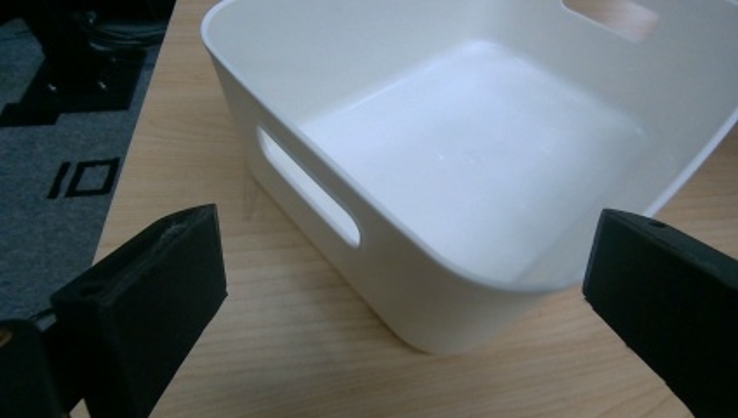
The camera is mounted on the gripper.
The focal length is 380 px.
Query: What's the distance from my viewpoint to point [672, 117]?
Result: 26.9 cm
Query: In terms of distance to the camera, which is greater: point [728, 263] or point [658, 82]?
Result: point [658, 82]
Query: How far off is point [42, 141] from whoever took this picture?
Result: 103.9 cm
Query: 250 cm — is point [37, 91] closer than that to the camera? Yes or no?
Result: yes
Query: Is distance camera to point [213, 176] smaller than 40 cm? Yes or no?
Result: yes
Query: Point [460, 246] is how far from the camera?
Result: 21.7 cm
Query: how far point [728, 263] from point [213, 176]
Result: 24.0 cm
